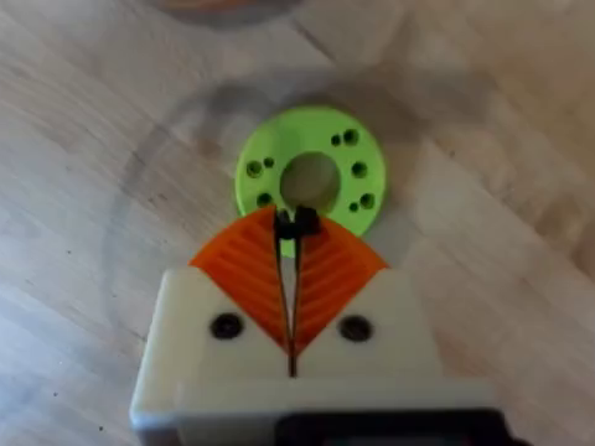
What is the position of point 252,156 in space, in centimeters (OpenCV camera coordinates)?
(-2.6, -3.8, 25.7)

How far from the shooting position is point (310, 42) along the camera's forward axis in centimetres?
26.1

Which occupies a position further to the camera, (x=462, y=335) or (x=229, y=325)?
(x=462, y=335)

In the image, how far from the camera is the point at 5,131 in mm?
257

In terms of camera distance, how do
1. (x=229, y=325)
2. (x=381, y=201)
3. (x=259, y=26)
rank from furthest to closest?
(x=381, y=201) > (x=259, y=26) > (x=229, y=325)

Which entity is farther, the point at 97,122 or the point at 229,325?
the point at 97,122

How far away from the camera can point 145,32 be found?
25.1 cm

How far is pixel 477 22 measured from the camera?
0.875 ft

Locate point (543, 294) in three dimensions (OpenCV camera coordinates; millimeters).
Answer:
(165, 48, 311)

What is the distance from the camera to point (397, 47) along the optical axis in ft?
0.873

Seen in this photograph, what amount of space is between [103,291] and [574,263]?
0.308 metres

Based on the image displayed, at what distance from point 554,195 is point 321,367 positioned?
238mm

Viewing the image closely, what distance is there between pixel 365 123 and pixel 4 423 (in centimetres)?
30.3

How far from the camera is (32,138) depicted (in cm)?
25.9

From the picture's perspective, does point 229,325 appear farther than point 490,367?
No

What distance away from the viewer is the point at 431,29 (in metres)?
0.265

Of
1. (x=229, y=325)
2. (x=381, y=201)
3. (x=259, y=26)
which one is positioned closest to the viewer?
(x=229, y=325)

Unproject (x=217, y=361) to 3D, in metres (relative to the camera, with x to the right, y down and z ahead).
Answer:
(-0.023, 0.040, 0.130)

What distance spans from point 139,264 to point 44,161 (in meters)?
0.083

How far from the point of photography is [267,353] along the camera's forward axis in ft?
0.434

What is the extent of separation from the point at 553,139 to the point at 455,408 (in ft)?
0.786

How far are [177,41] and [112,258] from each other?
0.447 ft

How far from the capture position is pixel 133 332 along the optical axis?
290 millimetres
